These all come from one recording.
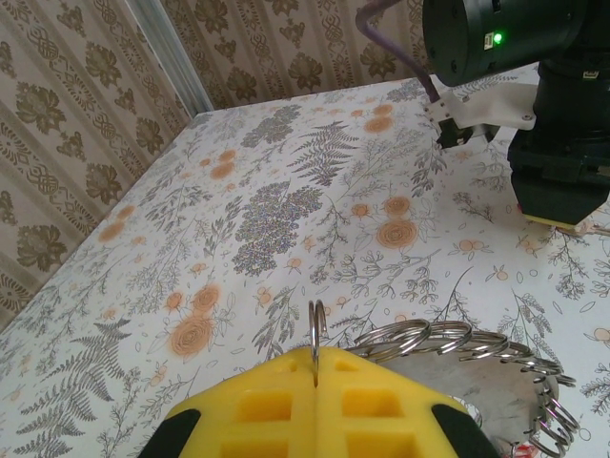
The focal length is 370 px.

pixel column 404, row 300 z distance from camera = 31.0 cm.
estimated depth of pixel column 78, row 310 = 42.8 cm.
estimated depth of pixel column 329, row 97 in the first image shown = 63.3 cm.
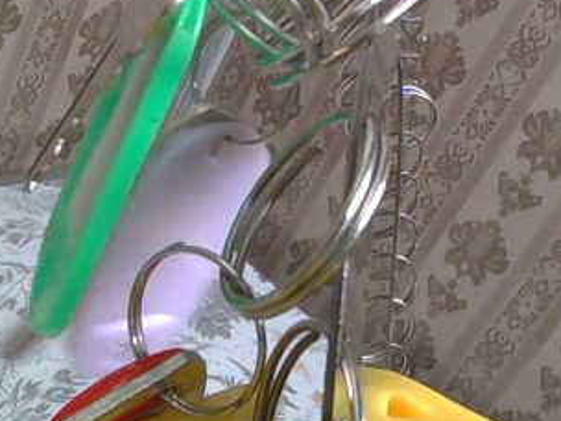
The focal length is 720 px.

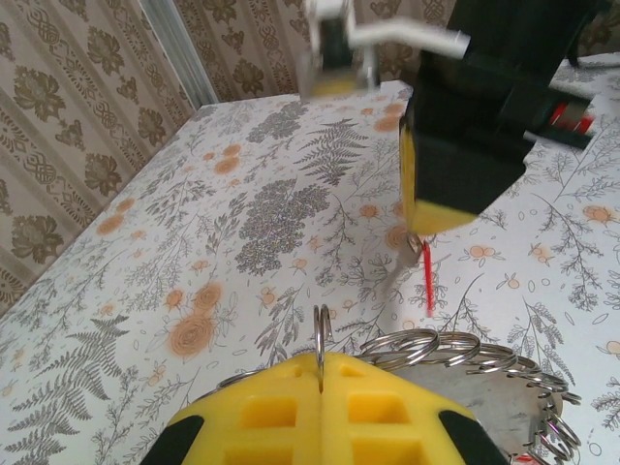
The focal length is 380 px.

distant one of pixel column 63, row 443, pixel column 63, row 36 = Pixel column 63, row 36.
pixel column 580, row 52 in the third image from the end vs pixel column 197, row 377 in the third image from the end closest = Pixel column 580, row 52 in the third image from the end.
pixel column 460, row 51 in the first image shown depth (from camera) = 18.9 cm.
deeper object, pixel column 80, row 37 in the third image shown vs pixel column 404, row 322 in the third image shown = Pixel column 80, row 37 in the third image shown.
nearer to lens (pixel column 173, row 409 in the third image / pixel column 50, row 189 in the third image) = Pixel column 173, row 409 in the third image.
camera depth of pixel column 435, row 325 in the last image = 28.9 cm.
